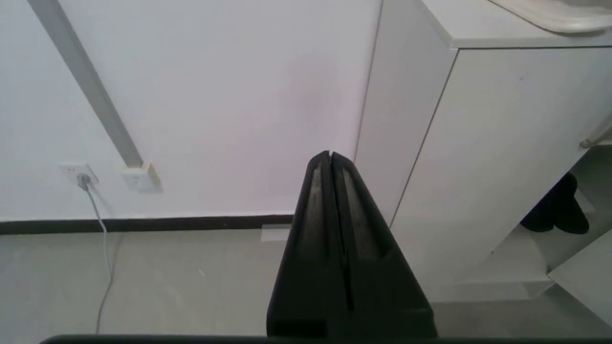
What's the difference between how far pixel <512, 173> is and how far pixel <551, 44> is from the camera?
approx. 7 inches
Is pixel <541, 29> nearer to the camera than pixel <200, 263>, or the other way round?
pixel <541, 29>
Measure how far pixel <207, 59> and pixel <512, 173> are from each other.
approx. 24 inches
